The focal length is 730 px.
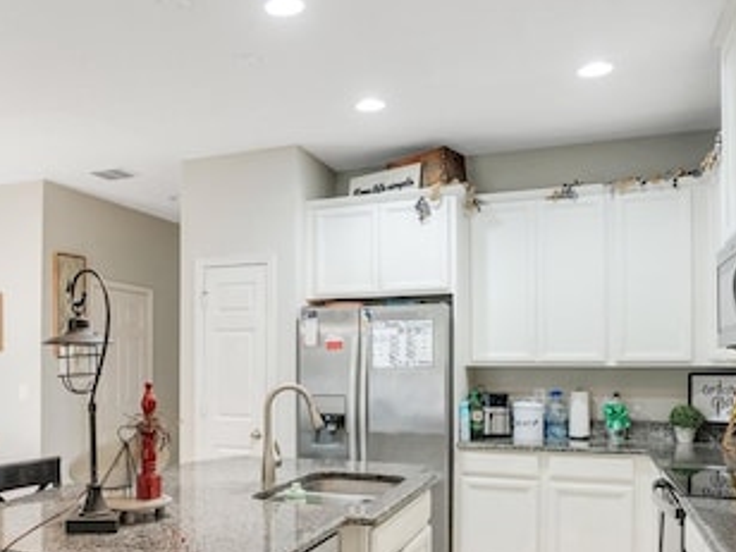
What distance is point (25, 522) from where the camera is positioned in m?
1.85

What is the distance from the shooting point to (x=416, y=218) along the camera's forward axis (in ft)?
15.1

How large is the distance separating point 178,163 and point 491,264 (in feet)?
7.25

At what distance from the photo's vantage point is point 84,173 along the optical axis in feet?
17.2

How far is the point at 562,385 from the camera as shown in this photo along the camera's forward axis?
4.89 metres

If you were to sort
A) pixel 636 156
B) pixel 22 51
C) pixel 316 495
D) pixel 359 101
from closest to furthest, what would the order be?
1. pixel 316 495
2. pixel 22 51
3. pixel 359 101
4. pixel 636 156

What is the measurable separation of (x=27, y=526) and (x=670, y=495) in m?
2.16

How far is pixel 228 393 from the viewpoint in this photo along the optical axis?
468 cm

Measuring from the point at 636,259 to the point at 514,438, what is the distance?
4.05ft

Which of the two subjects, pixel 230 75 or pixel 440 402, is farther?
pixel 440 402

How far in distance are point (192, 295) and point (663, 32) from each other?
298 cm

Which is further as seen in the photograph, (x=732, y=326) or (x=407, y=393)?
(x=407, y=393)

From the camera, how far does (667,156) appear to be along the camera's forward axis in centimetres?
484

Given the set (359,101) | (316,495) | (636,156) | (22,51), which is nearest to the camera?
(316,495)

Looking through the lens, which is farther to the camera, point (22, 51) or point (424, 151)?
point (424, 151)

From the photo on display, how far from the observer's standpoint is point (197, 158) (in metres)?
4.92

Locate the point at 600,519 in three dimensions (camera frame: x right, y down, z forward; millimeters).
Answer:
(1249, 1348, 4164)

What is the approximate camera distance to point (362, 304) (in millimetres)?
4609

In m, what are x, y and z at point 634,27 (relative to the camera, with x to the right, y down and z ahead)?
(1.05, -1.00, 3.35)

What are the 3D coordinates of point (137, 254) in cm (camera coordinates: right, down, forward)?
(-212, -20, 652)

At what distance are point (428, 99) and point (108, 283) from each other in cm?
334

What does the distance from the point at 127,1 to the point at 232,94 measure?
1.03 meters

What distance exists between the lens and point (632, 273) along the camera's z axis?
4.53 metres
